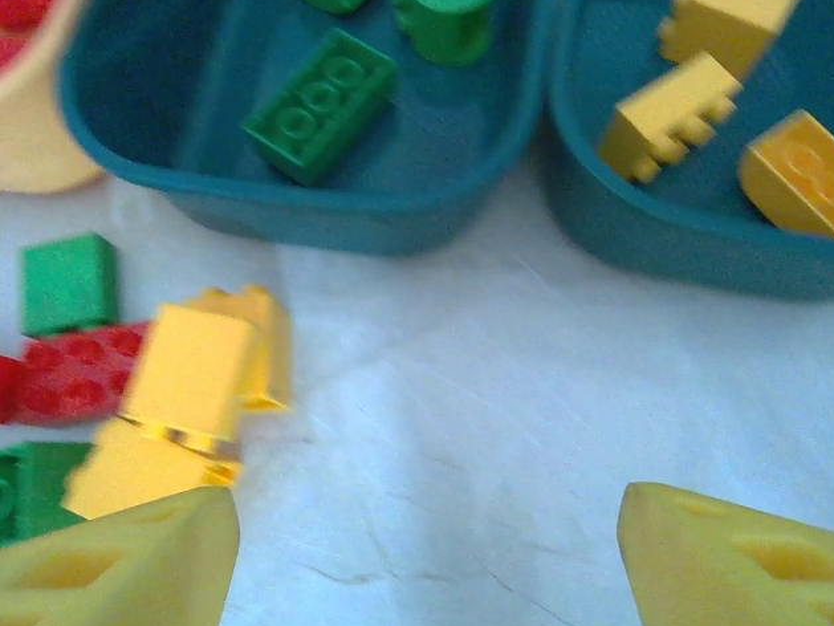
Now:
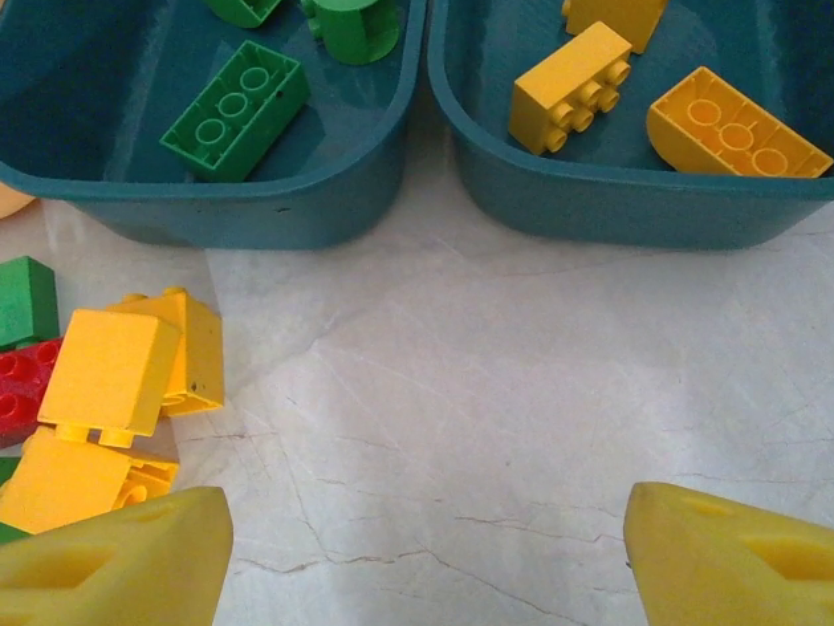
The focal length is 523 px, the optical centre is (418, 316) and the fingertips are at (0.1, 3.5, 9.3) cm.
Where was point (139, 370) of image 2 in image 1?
[226, 375]
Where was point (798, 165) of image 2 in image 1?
out of view
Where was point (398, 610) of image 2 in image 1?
out of view
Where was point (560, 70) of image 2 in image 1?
[663, 101]
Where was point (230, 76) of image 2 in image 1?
[317, 65]
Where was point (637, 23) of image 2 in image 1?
[738, 56]
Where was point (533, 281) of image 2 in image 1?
[611, 312]
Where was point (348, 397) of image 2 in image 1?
[418, 411]
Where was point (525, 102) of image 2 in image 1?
[624, 129]
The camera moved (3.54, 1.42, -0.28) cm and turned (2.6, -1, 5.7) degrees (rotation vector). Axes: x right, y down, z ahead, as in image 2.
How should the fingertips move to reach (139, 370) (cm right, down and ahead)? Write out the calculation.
Match in image 1: (226, 375)
Lens distortion: small
Without the rotation = (226, 375) rotated by (-2.6, 1, -5.7) degrees = (243, 417)
Disparity in x = 243 - 139 = 104 px
Pixels from centre = 243 - 418 = -175 px
Depth = (focal length × move right - pixels from centre × move ahead) / disparity = (523 × 3.54 - (-175) × (-0.28)) / 104 = (1851.42 - 49) / 104 = 1802.42 / 104 = 17.3 cm
Right of the camera = (x - centre x) × depth / focal length = (139 - 418) × 17.3 / 523 = -9.2 cm
Down from the camera = (y - centre y) × depth / focal length = (370 - 316) × 17.3 / 523 = 1.8 cm
From the fingertips = (right, down, depth) - fingertips = (-9.2, 1.8, 17.3) - (0.1, 3.5, 9.3) = (-9.3, -1.7, 8.0) cm
Between the fingers? no
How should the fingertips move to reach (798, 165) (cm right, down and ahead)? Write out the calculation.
Match in image 1: out of view, so can't triangulate
Depth by eye ≈ 19.7 cm
Right of the camera ≈ 14.5 cm
Down from the camera ≈ -5.8 cm
From the fingertips = (right, down, depth) - fingertips = (14.5, -5.8, 19.7) - (0.1, 3.5, 9.3) = (14.4, -9.3, 10.4) cm
Between the fingers? no
